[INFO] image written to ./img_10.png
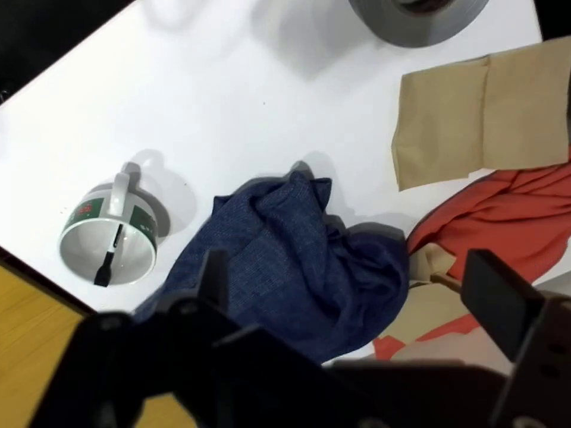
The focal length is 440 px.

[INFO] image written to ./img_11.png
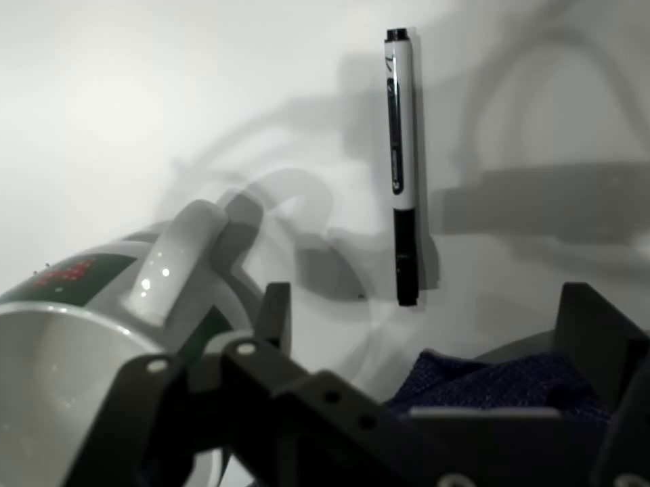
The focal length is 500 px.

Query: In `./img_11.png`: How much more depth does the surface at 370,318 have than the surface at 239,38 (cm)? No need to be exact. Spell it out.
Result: Five centimetres
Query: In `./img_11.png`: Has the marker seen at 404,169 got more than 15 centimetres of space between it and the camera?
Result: Yes
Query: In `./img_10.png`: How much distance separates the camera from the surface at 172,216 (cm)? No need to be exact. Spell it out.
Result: Sixty-three centimetres
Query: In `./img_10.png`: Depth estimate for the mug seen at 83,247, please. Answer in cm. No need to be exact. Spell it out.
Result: Fifty-nine centimetres
